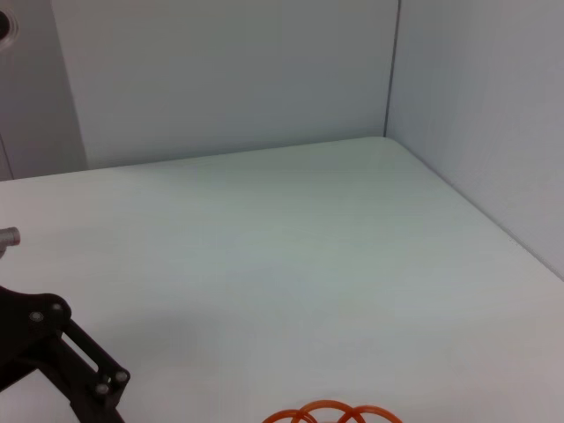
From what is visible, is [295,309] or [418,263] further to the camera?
[418,263]

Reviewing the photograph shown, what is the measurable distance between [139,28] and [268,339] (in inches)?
14.93

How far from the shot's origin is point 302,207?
56.3 cm

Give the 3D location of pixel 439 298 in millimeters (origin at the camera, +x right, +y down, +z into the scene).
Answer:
(125, 70, 441)

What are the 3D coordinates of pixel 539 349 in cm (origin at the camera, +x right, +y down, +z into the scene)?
(18.4, 10.0, 39.4)

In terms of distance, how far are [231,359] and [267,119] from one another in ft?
1.23

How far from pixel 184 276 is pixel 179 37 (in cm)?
28.8

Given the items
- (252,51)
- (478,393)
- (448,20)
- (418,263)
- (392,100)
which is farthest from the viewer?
(392,100)

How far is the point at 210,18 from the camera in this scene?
1.958 ft

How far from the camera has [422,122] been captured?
63.9cm

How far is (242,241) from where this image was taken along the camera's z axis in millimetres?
508

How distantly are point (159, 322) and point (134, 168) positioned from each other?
0.892 ft

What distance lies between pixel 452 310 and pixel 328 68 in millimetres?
358

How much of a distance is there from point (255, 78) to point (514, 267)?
362mm

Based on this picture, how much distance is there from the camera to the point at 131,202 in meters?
0.57

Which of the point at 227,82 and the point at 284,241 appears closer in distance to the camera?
the point at 284,241

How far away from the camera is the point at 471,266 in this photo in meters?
0.48

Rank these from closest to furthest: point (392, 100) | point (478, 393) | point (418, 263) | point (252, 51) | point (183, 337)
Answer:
1. point (478, 393)
2. point (183, 337)
3. point (418, 263)
4. point (252, 51)
5. point (392, 100)

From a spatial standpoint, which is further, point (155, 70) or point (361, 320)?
point (155, 70)

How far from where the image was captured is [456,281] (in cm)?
45.9

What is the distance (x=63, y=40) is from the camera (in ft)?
1.90

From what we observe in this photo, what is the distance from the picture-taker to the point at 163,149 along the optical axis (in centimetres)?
66.7

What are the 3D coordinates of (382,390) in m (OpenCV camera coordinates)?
(0.064, 0.120, 0.361)
